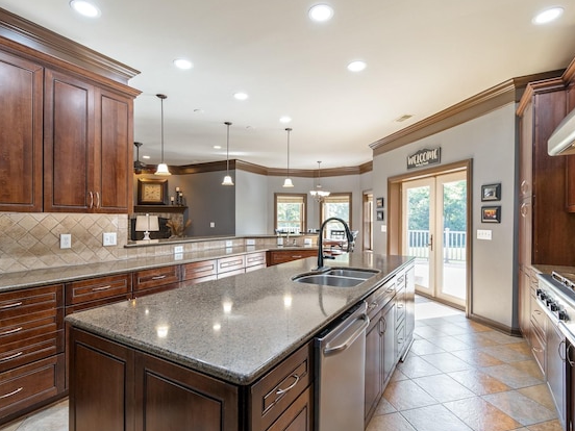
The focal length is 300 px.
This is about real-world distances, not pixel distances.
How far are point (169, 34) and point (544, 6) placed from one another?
9.27ft

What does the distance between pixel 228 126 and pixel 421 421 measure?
452cm

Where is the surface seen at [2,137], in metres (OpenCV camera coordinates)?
(-2.06, -0.56, 2.23)

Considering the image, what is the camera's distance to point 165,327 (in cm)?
122

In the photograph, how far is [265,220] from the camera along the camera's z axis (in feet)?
28.6

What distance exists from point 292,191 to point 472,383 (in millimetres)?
7048

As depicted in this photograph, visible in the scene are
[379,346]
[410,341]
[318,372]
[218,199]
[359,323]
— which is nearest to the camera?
[318,372]

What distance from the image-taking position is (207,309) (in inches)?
57.4

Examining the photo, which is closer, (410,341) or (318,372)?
(318,372)

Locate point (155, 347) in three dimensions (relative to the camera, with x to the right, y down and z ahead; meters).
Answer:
(-0.44, 0.44, 1.03)

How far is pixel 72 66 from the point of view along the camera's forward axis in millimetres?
2582

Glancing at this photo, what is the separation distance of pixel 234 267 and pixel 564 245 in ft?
11.5

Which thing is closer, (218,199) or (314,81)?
(314,81)

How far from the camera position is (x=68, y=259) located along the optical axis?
2.84 metres

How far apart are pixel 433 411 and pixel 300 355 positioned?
1.63 metres

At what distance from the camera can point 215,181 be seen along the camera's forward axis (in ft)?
25.6

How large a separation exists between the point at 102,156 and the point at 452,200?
4568 millimetres

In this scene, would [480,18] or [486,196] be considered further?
[486,196]

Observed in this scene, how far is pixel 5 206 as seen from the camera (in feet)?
7.37

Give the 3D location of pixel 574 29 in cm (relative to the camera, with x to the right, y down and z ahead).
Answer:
(229, -148, 236)

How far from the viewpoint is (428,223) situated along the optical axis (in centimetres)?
499

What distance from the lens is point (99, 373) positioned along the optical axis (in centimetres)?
123

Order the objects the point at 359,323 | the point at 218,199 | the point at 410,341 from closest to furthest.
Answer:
the point at 359,323 < the point at 410,341 < the point at 218,199
